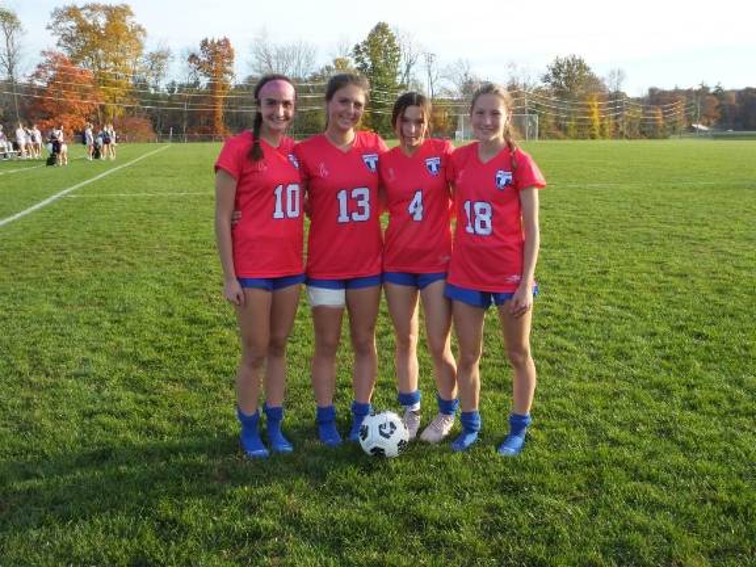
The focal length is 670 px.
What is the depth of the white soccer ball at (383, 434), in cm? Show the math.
Edges: (358, 434), (409, 434)
Physical size ≈ 26.5 cm
Apparent size = 409 − 358 = 51 px
Distance = focal length × physical size / apparent size = 670 × 26.5 / 51 = 348.1 cm
